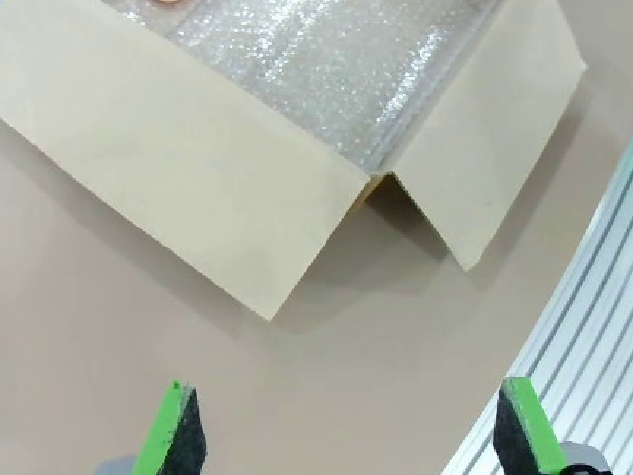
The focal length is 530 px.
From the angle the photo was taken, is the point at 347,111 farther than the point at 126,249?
Yes

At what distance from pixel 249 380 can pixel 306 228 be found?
5.23 inches

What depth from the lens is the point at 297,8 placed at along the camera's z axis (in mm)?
452

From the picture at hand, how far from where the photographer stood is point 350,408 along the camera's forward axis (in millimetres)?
399

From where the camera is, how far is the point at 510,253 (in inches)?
17.19

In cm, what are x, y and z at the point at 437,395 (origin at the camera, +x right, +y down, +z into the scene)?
(9.8, 12.7, 40.7)

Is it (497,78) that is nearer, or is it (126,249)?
(497,78)

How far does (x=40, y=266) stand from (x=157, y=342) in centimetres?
11.8

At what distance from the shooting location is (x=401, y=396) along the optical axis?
1.327ft

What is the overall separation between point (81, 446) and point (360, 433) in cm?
22.4

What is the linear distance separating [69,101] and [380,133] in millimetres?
251

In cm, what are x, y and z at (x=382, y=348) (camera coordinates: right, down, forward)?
(5.2, 8.8, 41.0)

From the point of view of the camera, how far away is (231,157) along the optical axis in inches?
13.61

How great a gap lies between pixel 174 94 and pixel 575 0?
1.467ft

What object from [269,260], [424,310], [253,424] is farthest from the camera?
[424,310]

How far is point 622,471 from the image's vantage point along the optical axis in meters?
0.550

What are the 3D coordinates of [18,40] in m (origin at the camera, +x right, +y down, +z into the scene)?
(-0.240, -0.160, 0.360)

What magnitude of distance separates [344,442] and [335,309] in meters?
0.106

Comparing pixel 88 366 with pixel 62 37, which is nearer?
pixel 62 37

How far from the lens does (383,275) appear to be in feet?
1.383

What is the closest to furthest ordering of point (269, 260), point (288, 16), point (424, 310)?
point (269, 260) → point (424, 310) → point (288, 16)

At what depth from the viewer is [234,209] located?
35.6 cm

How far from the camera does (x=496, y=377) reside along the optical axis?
415 mm
